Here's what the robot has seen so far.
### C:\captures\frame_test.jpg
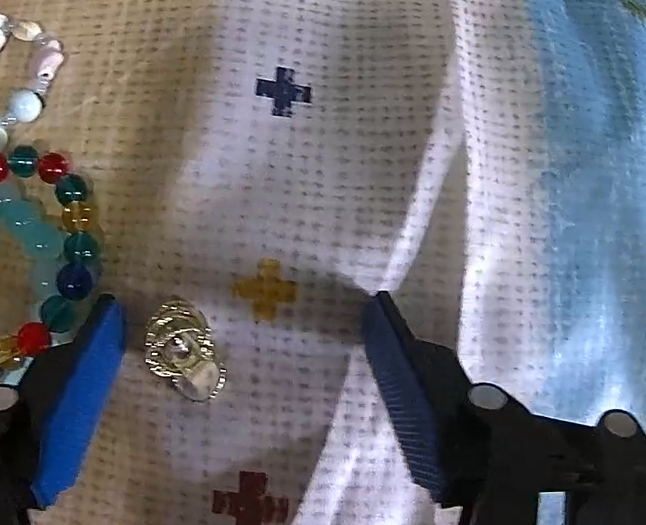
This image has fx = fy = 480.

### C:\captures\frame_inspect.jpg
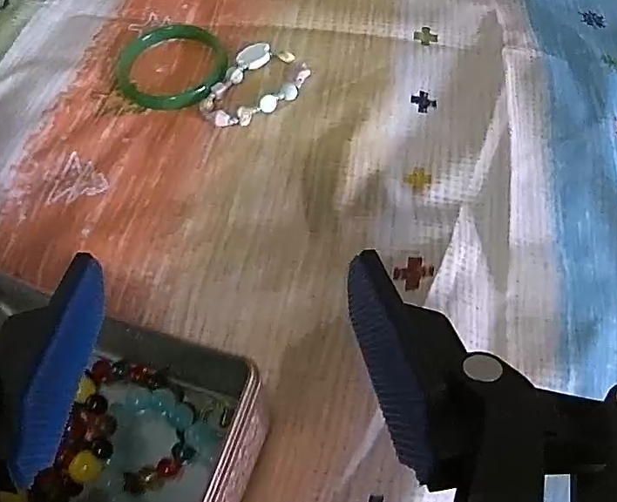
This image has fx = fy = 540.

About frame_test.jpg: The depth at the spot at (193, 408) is 4.5 inches.
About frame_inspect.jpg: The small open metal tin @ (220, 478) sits 6.2 inches from the camera.
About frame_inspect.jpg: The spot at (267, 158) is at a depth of 11.6 inches.
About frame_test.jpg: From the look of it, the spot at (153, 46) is 5.2 inches from the camera.
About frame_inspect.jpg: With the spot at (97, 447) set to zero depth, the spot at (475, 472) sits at -5.3 inches.
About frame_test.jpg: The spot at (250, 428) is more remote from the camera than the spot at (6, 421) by 1.9 inches.
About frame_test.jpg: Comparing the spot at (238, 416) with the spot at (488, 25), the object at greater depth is the spot at (488, 25).
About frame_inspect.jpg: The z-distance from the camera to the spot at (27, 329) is 3.4 inches.
